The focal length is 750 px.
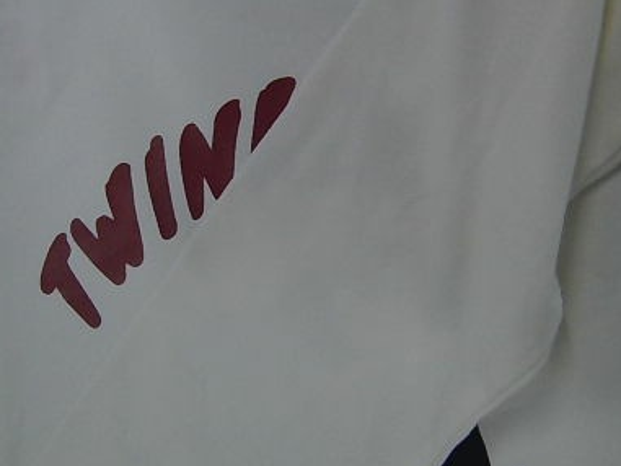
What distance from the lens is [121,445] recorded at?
14.09 inches

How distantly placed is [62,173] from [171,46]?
0.287ft

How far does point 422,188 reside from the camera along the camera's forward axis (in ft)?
0.915

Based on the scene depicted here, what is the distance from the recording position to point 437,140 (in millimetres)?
275

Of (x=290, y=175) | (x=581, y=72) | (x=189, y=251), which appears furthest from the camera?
(x=189, y=251)

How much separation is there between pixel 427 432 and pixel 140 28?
21.6 centimetres

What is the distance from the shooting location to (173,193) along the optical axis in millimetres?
337

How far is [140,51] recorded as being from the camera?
0.343 meters

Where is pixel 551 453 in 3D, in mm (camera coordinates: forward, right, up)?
(263, 83, -76)

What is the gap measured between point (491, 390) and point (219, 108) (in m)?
0.161

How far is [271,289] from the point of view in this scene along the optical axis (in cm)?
31.4

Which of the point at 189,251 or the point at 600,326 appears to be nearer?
the point at 600,326

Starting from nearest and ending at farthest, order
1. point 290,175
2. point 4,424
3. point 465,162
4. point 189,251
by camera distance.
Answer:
point 465,162 < point 290,175 < point 189,251 < point 4,424

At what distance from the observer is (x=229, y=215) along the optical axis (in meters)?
0.322

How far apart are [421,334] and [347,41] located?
0.116 m

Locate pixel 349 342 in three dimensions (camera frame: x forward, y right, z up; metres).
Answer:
(0.297, 0.015, -0.043)

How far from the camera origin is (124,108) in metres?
0.349

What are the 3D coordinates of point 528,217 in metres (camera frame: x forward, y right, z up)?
(0.256, 0.074, 0.005)

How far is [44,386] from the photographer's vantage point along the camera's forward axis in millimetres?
381

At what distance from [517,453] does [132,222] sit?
7.64 inches

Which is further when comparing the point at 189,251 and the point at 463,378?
the point at 189,251

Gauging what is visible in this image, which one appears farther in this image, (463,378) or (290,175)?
(290,175)

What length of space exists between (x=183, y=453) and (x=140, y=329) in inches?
2.32
